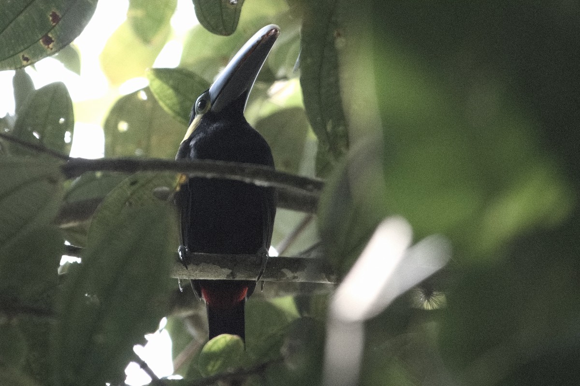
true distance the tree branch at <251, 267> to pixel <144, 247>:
11.4 in
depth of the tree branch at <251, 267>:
37.9 in
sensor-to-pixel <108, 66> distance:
52.7 in
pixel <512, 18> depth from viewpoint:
20.4 in
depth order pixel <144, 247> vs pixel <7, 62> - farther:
Pixel <7, 62>
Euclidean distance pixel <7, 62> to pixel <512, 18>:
20.8 in
